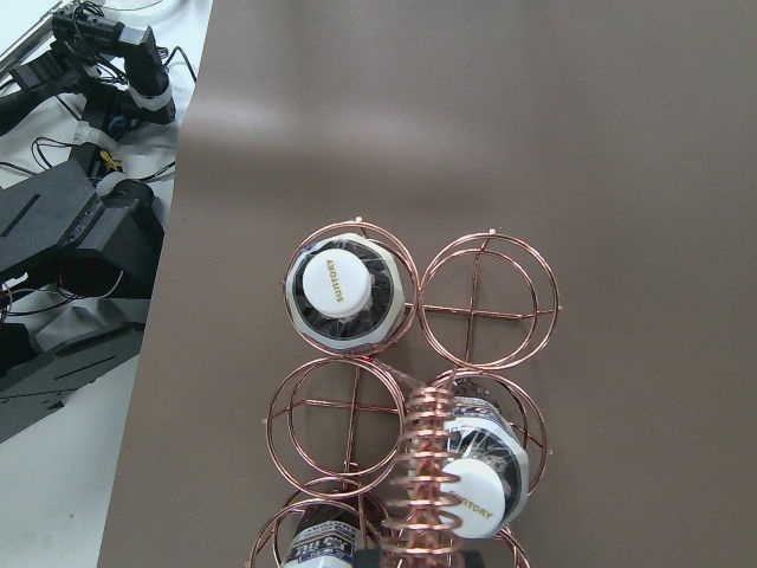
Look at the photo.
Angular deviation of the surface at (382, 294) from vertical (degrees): 38
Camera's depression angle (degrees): 83
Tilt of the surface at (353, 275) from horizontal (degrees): 13
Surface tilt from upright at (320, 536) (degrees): 6
